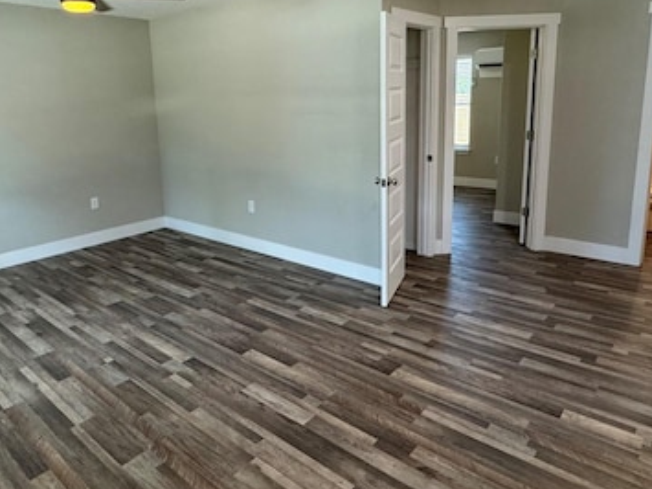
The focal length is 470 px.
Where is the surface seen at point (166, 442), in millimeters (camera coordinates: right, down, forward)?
(-773, 918, 2343)

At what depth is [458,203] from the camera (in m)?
6.66

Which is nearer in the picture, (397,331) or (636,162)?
(397,331)

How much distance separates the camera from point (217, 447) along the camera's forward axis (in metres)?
2.32

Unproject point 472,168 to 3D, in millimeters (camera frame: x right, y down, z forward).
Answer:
(2263, -1252, 7534)

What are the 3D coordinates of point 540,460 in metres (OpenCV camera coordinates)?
(0.92, 0.91, 2.28)

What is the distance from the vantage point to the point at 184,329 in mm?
3364

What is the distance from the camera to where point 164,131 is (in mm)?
5439

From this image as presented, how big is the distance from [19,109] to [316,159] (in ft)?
9.61

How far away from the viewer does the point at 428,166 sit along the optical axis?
14.4 ft

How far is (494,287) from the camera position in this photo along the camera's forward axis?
4.01 metres

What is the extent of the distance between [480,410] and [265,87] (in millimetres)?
3171

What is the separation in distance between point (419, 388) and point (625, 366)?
1.22 m

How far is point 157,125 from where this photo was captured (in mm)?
5472

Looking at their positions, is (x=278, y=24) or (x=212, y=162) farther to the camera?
(x=212, y=162)

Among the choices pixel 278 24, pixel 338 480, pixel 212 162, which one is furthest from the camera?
pixel 212 162

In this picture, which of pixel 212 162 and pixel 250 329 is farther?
pixel 212 162

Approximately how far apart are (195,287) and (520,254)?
3.05 metres

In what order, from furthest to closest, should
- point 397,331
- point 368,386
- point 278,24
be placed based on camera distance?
point 278,24 > point 397,331 > point 368,386

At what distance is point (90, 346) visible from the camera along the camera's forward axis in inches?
123

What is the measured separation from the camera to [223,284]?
411cm

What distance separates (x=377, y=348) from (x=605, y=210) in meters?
2.68

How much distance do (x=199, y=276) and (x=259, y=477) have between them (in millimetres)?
2399
